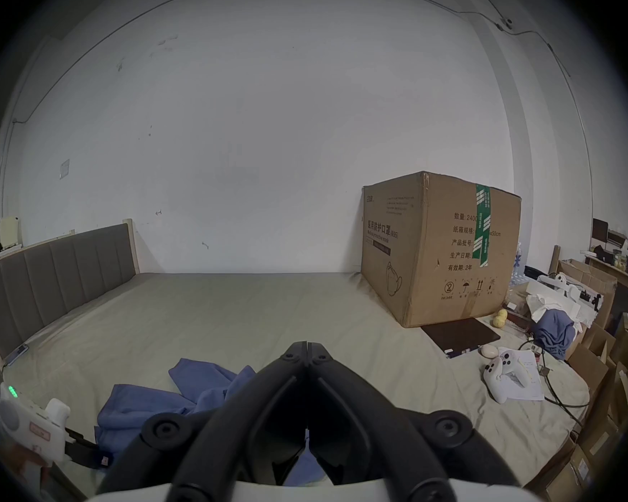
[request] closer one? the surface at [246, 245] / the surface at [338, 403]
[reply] the surface at [338, 403]
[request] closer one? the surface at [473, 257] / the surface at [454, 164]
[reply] the surface at [473, 257]
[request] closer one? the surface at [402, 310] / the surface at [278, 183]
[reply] the surface at [402, 310]
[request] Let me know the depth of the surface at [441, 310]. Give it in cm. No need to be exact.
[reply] about 60cm
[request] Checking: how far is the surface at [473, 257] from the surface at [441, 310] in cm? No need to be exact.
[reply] about 21cm
